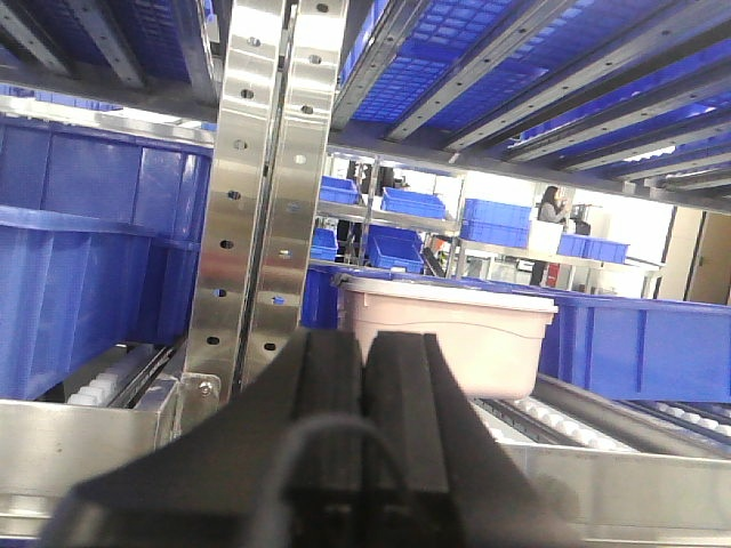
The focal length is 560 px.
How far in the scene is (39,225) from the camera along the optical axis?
17.69 inches

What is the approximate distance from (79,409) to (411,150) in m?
1.145

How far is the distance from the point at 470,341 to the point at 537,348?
4.03 inches

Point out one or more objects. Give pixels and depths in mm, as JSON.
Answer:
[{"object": "white bin", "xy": [451, 332], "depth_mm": 730}]

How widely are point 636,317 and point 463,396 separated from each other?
937mm

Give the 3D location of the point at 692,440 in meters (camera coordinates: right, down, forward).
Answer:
(0.370, 0.209, 0.616)

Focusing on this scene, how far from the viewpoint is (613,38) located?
0.815 meters

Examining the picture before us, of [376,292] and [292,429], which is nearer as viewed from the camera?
[292,429]

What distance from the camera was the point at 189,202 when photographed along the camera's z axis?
2.899 ft

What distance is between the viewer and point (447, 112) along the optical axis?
4.106ft

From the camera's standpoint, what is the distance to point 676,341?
3.050 feet

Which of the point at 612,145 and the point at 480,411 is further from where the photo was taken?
the point at 612,145

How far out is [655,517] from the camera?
19.49 inches

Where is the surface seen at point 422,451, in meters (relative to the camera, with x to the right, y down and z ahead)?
(0.009, 0.027, 0.076)

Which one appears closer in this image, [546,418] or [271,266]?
[271,266]

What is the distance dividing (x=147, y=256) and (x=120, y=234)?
0.184m

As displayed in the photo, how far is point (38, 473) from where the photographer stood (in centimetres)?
40.4

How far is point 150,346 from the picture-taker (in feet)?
2.833
